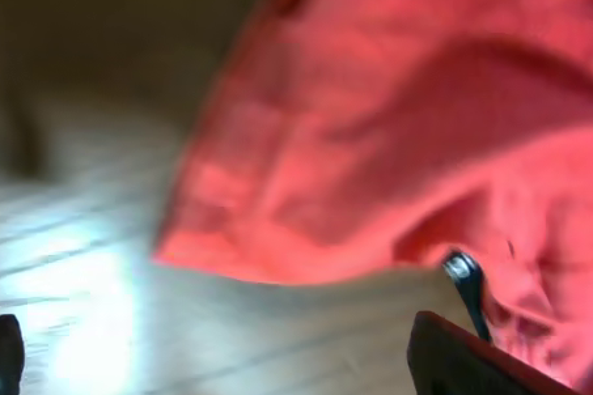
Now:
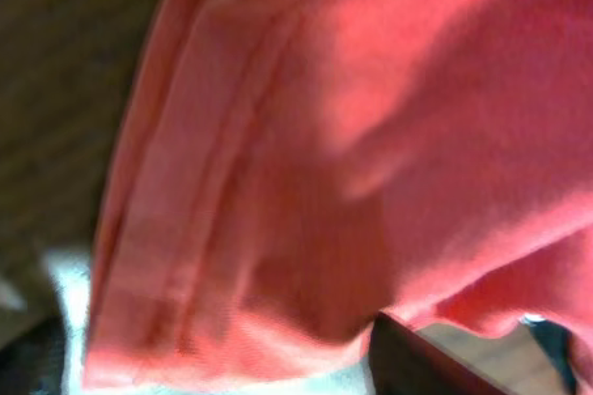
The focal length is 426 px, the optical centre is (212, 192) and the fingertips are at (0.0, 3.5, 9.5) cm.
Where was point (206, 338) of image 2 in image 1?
[241, 238]
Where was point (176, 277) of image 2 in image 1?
[232, 193]
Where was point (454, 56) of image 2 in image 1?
[414, 84]
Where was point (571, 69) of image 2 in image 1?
[479, 101]
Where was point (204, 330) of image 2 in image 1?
[242, 232]
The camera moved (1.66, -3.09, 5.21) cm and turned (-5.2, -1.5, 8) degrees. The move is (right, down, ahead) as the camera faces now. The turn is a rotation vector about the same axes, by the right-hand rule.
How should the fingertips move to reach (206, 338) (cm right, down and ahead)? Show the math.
In image 1: (241, 238)
Lens distortion: small
With the camera's turn undone = (241, 238) rotated by (5.2, 1.5, -8) degrees = (255, 194)
Parallax in y = 194 - 338 = -144 px
Pixels from centre = 194 - 192 = 2 px
Depth = (focal length × move down - pixels from centre × move ahead) / parallax = (426 × (-3.09) - 2 × 5.21) / (-144) = (-1316.34 - 10.42) / (-144) = -1326.76 / (-144) = 9.2 cm
Right of the camera = (x - centre x) × depth / focal length = (206 - 212) × 9.2 / 426 = -0.1 cm
Down from the camera = (y - centre y) × depth / focal length = (338 - 192) × 9.2 / 426 = 3.2 cm
From the fingertips = (right, down, depth) - fingertips = (-0.1, 3.2, 9.2) - (0.0, 3.5, 9.5) = (-0.1, -0.3, -0.3) cm
Between the fingers? yes
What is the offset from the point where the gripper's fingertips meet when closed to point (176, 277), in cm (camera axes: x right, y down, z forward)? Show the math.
In image 1: (232, 193)
Lens distortion: small
With the camera's turn undone = (232, 193) rotated by (5.2, 1.5, -8) degrees = (241, 151)
Parallax in y = 151 - 277 = -126 px
Pixels from centre = 151 - 192 = -41 px
Depth = (focal length × move down - pixels from centre × move ahead) / parallax = (426 × (-3.09) - (-41) × 5.21) / (-126) = (-1316.34 - (-213.61)) / (-126) = -1102.73 / (-126) = 8.8 cm
Right of the camera = (x - centre x) × depth / focal length = (176 - 212) × 8.8 / 426 = -0.7 cm
Down from the camera = (y - centre y) × depth / focal length = (277 - 192) × 8.8 / 426 = 1.8 cm
From the fingertips = (right, down, depth) - fingertips = (-0.7, 1.8, 8.8) - (0.0, 3.5, 9.5) = (-0.7, -1.7, -0.7) cm
Between the fingers? no
